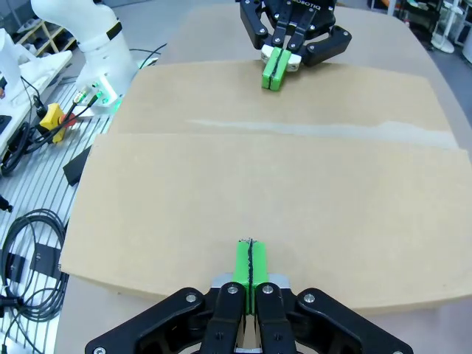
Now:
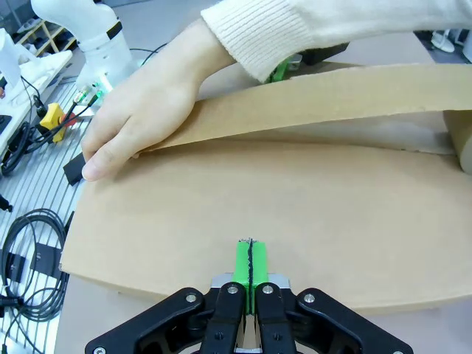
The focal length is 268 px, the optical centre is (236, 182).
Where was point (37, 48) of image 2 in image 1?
[37, 48]
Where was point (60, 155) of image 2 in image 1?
[60, 156]
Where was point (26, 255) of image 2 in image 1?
[26, 255]
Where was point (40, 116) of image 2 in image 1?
[40, 117]
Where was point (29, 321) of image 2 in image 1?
[28, 321]
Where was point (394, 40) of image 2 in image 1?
[394, 40]
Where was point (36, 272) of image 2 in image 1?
[36, 272]
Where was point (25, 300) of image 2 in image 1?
[25, 300]
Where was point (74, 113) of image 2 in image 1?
[74, 113]
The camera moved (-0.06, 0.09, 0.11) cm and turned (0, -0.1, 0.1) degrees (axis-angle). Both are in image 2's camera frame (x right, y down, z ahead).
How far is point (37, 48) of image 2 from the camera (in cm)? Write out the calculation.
Match in image 1: (37, 48)
Lens distortion: too large to triangulate
Estimated depth ≈ 193.3 cm
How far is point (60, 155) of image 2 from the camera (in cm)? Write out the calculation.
Match in image 1: (60, 156)
Lens distortion: too large to triangulate
Estimated depth ≈ 57.0 cm
